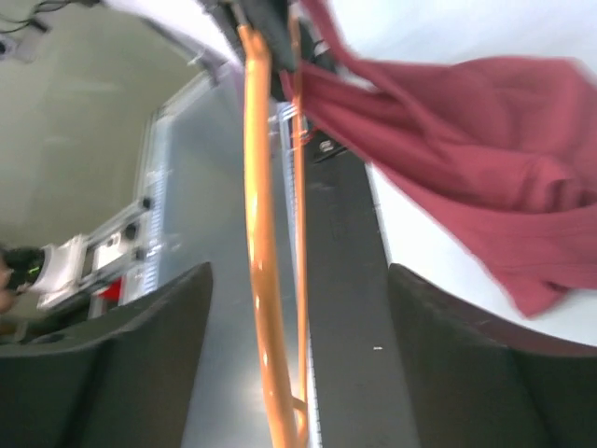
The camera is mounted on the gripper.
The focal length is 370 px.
The spot at 273,129 is less than 60 inches from camera, true?
(A) Yes
(B) No

A

Which sits in front relative to the camera, the spot at 265,29 or the spot at 419,181?
(A) the spot at 265,29
(B) the spot at 419,181

A

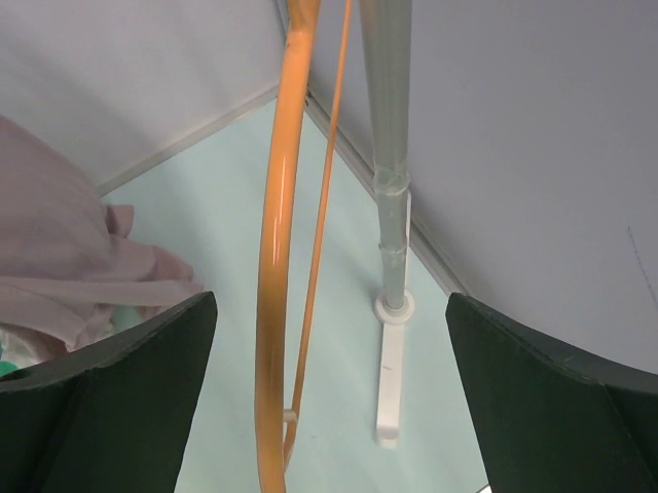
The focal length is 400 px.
The spot at 160,228 is less than 11 inches from camera, true?
(A) No
(B) Yes

A

Which sits in front relative to the camera, the spot at 419,223 or the spot at 629,276?
(A) the spot at 629,276
(B) the spot at 419,223

A

